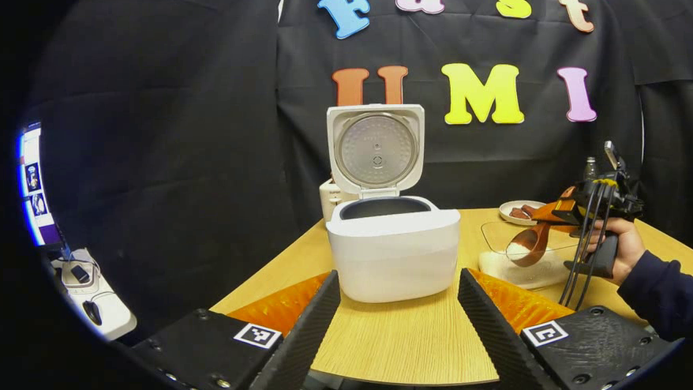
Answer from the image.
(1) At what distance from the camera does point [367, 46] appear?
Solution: Around 0.879 meters
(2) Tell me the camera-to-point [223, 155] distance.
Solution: Around 0.816 meters
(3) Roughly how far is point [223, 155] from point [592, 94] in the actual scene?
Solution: Around 1.486 meters
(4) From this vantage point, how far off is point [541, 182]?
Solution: Around 0.795 meters
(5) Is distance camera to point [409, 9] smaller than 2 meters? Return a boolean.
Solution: True
